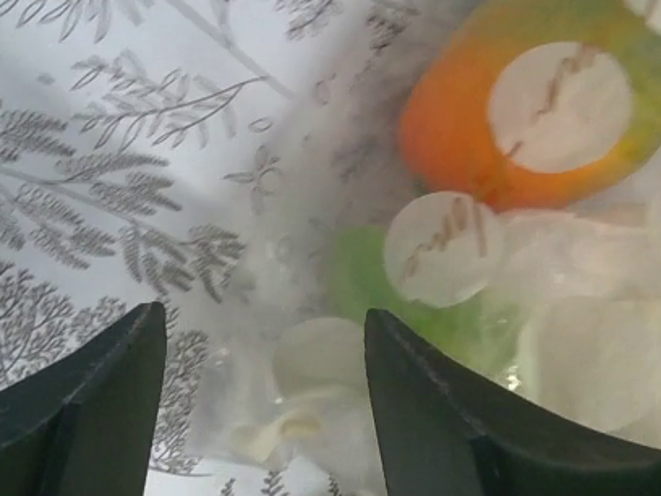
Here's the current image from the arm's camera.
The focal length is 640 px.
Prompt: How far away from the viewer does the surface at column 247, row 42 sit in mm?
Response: Estimated at 166 millimetres.

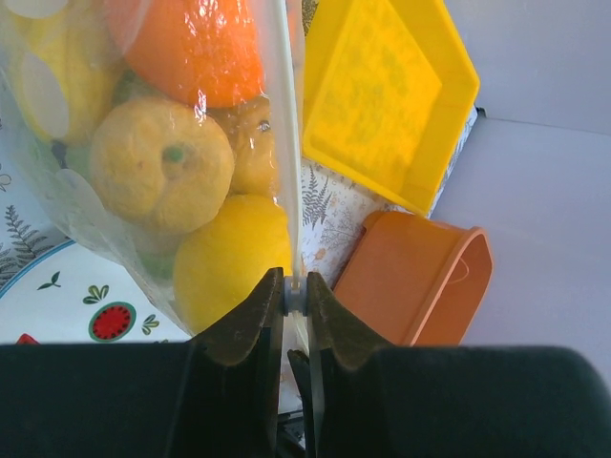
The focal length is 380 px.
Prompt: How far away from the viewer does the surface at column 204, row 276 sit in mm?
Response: Estimated at 166 millimetres.

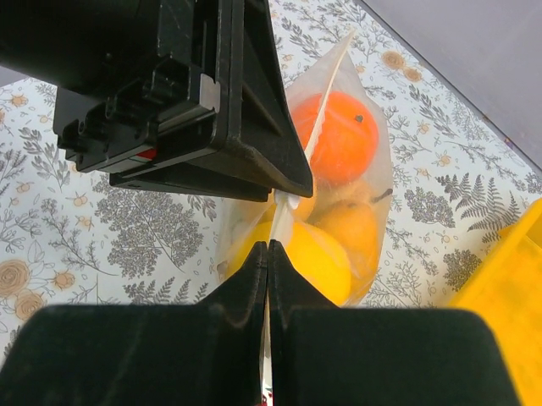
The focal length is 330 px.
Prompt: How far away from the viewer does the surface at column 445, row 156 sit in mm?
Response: Estimated at 476 millimetres.

